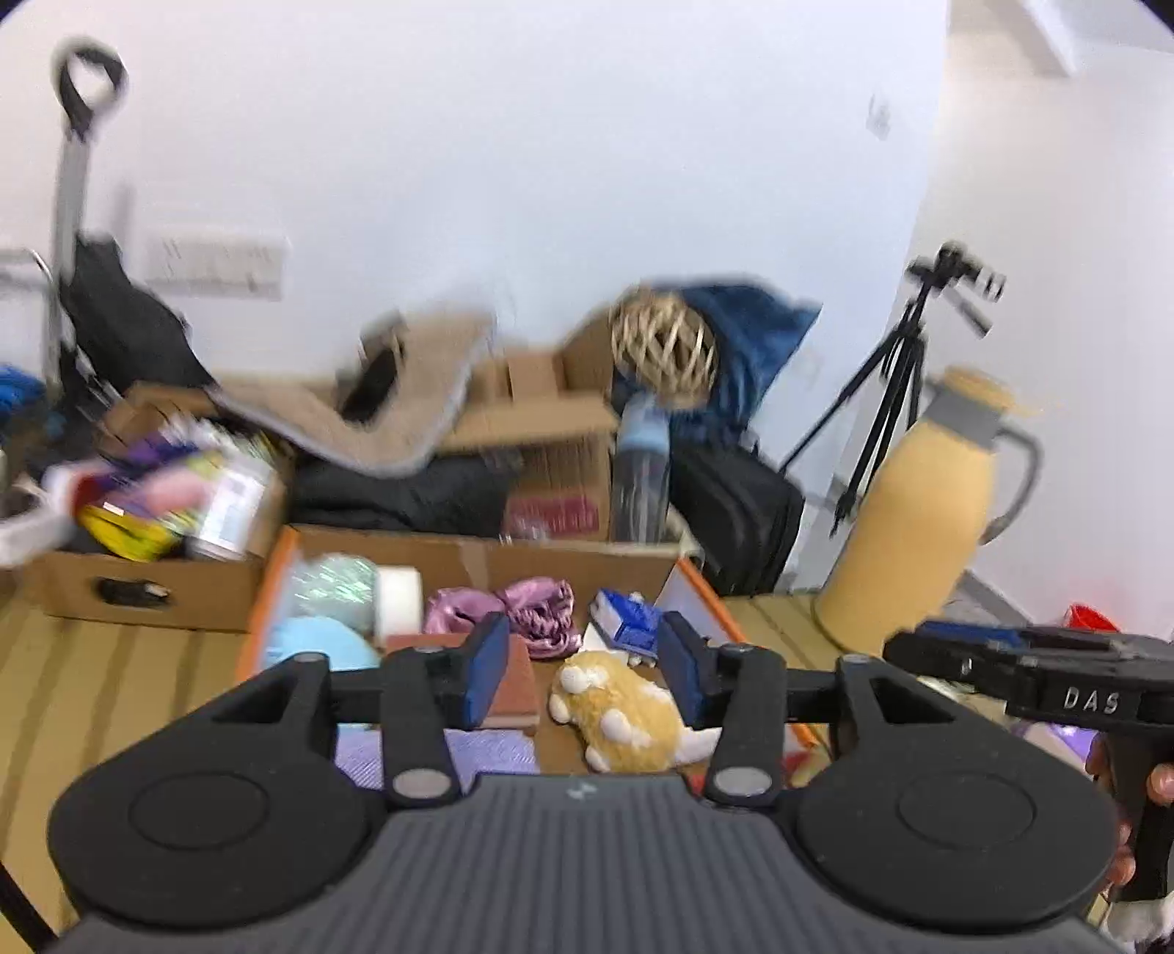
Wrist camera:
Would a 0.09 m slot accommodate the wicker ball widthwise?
nope
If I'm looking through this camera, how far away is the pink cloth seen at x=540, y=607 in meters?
0.413 m
